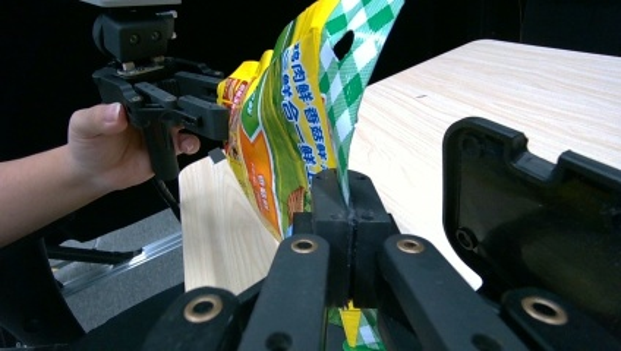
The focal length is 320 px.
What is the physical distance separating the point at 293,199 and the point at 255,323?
0.119 meters

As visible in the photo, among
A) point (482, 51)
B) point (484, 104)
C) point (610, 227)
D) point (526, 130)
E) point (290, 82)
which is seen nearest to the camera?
point (610, 227)

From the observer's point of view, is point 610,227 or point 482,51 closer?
point 610,227

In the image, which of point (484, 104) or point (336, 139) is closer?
point (336, 139)

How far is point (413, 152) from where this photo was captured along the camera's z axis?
0.373 metres

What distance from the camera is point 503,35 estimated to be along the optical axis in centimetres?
132.5

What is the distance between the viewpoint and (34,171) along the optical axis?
0.301m

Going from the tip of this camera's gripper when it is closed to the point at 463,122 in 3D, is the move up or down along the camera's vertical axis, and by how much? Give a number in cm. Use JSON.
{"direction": "up", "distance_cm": 2.5}

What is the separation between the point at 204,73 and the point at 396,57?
1.334 meters

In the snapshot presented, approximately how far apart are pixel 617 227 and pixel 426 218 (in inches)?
8.49

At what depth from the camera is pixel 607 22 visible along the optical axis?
1.143 meters

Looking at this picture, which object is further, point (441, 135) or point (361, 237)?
point (441, 135)

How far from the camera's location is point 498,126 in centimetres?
10.0

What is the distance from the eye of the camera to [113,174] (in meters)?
0.303

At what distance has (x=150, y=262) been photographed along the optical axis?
1283mm

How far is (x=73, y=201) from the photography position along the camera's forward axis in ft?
1.049

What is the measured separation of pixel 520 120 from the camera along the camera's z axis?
36.5 cm

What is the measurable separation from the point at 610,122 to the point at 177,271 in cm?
126.6

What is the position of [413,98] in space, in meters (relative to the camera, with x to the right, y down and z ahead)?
(0.155, -0.115, 0.477)

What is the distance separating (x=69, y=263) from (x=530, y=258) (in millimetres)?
1776

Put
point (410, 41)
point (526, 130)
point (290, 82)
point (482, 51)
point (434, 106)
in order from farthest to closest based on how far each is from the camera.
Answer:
point (410, 41), point (482, 51), point (434, 106), point (526, 130), point (290, 82)

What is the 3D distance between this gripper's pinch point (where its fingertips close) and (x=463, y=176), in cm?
5.5

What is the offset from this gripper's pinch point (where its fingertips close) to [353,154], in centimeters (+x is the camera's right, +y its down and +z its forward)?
(4.6, -3.3, 29.2)

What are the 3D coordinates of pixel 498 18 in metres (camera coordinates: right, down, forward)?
(0.770, -0.642, 1.290)

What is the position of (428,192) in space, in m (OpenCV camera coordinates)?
(0.117, 0.017, 0.315)

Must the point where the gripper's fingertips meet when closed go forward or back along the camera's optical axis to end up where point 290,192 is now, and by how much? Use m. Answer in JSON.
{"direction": "forward", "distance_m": 0.058}

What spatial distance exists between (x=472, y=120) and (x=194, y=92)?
0.226 m
